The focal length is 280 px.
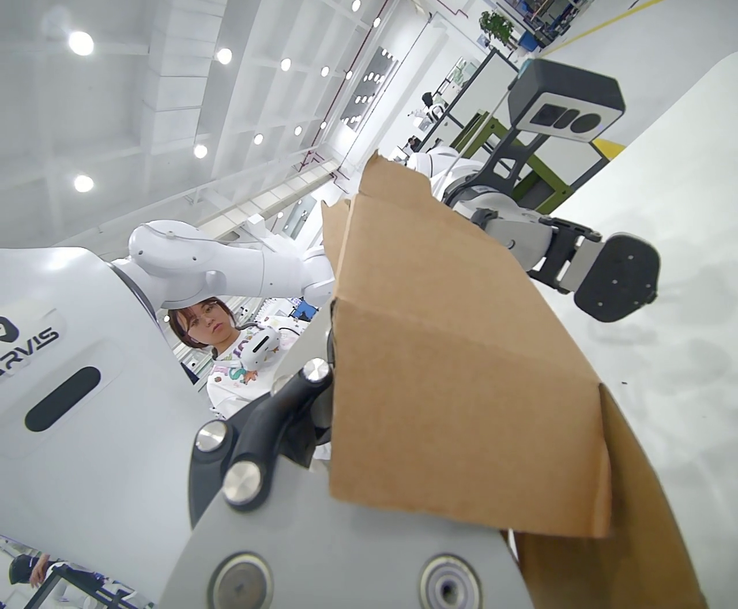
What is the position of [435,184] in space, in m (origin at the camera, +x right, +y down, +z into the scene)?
(0.072, -0.111, 0.290)

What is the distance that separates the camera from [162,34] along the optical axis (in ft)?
9.389

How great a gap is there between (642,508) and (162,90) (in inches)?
194.97

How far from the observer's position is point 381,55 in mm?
4728

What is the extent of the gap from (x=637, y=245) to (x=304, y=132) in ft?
21.612

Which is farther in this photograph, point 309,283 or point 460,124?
point 460,124

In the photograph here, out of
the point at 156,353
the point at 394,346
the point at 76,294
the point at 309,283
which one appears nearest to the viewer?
the point at 394,346

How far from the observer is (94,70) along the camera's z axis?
8.516ft

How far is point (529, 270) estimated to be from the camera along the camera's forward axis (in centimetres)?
21.8

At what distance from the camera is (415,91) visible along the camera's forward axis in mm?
4515

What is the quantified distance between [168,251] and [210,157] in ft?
16.779

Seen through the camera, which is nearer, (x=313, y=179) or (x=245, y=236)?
(x=245, y=236)

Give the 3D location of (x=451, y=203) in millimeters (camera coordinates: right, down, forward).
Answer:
(81, -83, 263)

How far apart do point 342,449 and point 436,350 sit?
0.031 meters

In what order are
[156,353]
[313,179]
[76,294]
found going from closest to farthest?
[76,294], [156,353], [313,179]

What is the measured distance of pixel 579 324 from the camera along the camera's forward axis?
297mm

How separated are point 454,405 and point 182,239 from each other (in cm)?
46.9

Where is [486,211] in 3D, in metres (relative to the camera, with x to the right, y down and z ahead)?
(0.088, -0.057, 0.201)

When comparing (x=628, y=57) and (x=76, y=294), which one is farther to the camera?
(x=628, y=57)

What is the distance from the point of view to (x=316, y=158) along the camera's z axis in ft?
19.074

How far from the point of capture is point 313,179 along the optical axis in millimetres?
5496

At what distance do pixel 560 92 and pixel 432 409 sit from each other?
20.5cm

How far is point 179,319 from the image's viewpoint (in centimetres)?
81.5
